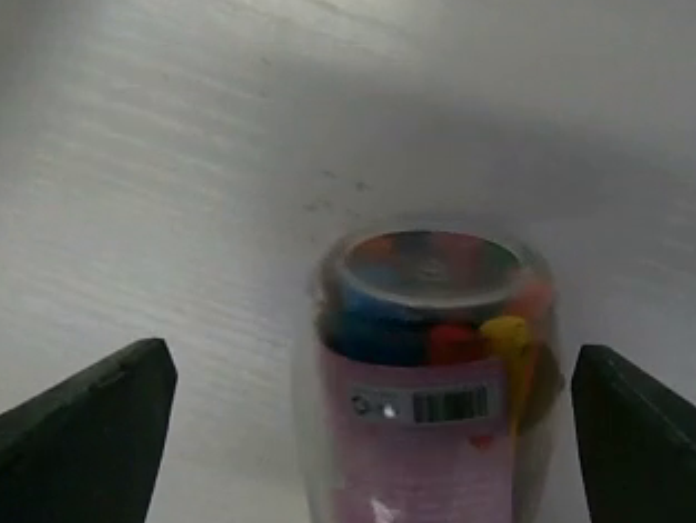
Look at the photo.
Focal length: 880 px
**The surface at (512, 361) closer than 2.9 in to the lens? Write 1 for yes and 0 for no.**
0

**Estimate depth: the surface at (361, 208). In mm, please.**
Roughly 177 mm

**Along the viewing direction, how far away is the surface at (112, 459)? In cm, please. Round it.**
Roughly 12 cm

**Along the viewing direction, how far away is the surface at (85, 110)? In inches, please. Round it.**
Roughly 7 in

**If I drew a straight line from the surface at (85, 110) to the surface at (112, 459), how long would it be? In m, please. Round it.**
Roughly 0.08 m

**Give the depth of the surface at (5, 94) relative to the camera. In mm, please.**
Roughly 178 mm

